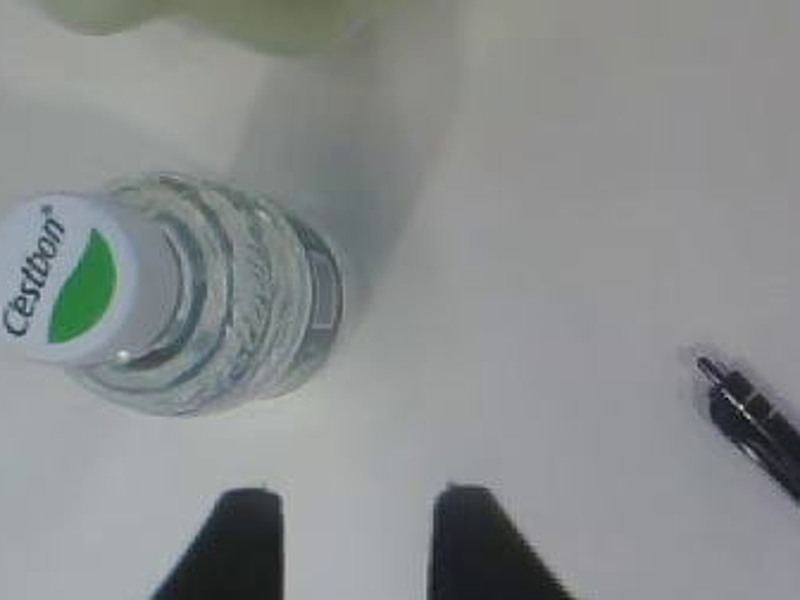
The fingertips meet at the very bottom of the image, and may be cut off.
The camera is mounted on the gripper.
Prompt: How far in front of the tool tip does the bottle near <175, 291> sit along the approach axis, ignoring sideways offset? (in centimetres) Use a full sentence.
Response: The approach depth from the fingertips to the bottle near <175, 291> is about 10.7 cm.

Prompt: aim check on the bottle near <175, 291>, tolerance 5 cm
Response: yes

Prompt: Give the along-axis distance from the fingertip plane to the pen near <746, 417>. (in centimetres) Use a full sentence.
Response: For the fingertips to be even with the pen near <746, 417>, the arm must advance 20.9 cm.

Prompt: Left or right of the gripper: the pen near <746, 417>? Use a full sentence.
Response: With respect to the fingers, the pen near <746, 417> is located on the right.

